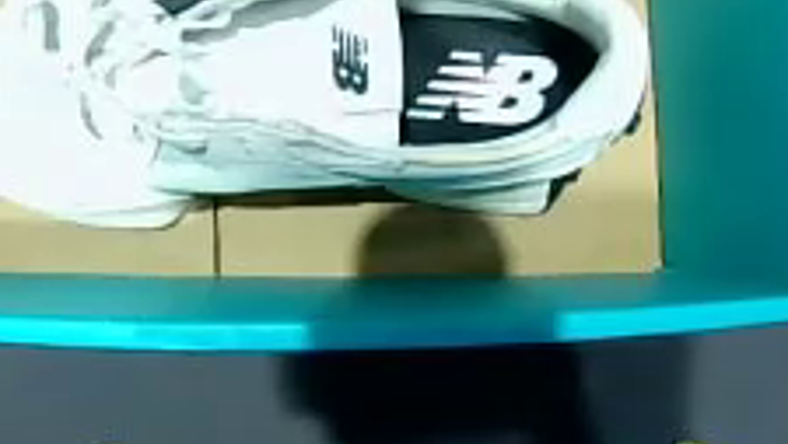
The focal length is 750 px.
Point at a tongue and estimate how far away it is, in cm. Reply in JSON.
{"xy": [309, 57], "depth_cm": 24.0}
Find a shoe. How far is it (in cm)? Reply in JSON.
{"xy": [117, 92], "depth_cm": 23.8}
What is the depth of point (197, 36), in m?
0.248
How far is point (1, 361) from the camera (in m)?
0.330
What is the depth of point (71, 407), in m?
0.332
